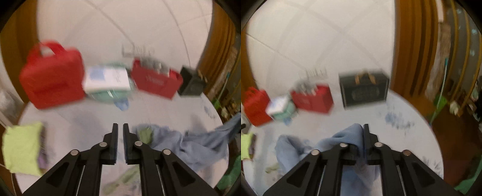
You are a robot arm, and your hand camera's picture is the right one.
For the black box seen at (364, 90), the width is 17.9 centimeters.
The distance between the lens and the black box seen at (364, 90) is 51.3 centimeters.
